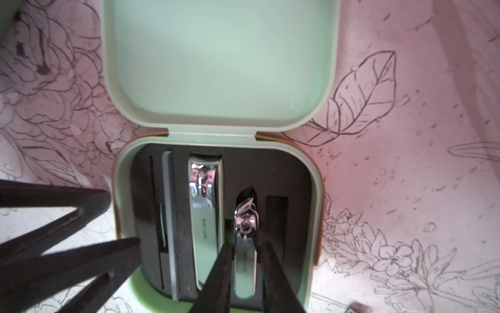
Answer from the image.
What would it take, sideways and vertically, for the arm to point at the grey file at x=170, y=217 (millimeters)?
left by 44; up by 13
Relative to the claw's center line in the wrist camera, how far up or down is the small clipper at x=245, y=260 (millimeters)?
down by 11
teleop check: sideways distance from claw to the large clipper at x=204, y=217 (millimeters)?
left by 24
